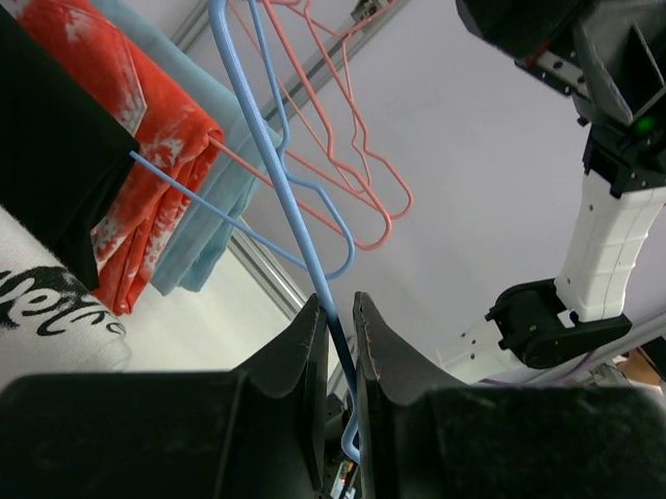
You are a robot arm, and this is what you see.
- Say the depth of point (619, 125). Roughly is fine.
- 35 centimeters, roughly.
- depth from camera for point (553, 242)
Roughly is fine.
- Around 77 centimeters.
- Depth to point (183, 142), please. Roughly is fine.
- 32 centimeters.
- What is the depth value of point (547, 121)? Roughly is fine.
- Estimated at 71 centimeters.
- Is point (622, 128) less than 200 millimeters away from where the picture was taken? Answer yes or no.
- No
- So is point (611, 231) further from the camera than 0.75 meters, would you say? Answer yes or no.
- No
